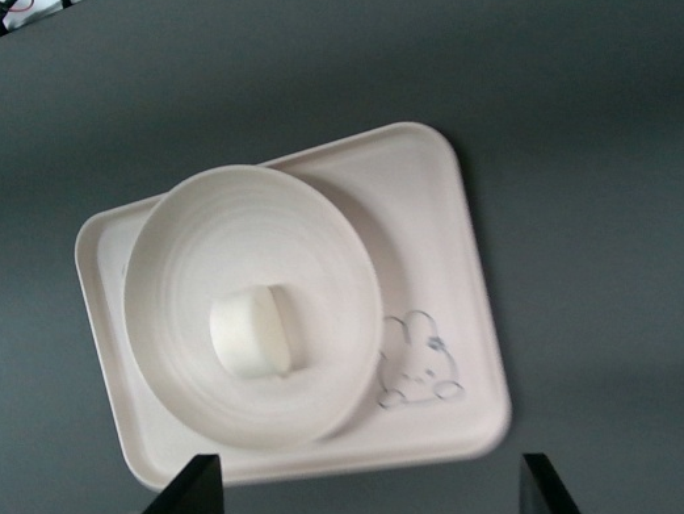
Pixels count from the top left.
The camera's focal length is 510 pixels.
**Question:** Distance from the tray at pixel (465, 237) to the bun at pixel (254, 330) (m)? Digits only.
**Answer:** 0.146

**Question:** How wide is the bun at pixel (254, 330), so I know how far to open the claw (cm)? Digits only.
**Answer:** 4.6

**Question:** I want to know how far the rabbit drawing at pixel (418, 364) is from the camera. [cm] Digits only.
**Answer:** 34.0

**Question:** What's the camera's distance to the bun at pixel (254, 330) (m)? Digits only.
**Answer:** 0.323

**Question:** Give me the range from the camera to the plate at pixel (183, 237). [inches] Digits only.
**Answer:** 14.0

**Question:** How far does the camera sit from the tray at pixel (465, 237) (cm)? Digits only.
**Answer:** 32.1

